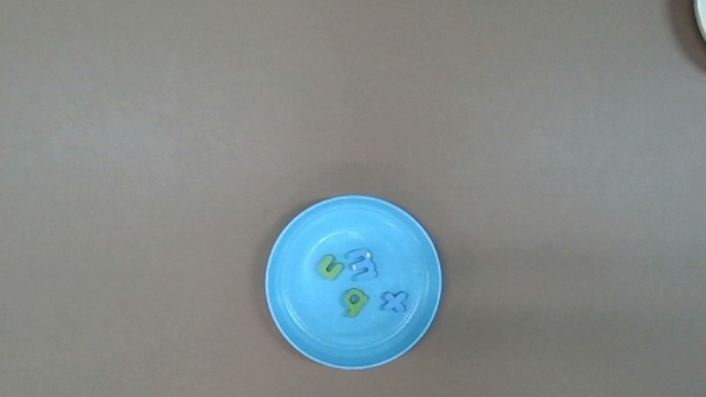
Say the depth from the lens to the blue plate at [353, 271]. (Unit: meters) It's about 0.627 m away.
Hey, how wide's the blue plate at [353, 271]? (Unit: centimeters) About 19.9 cm across.
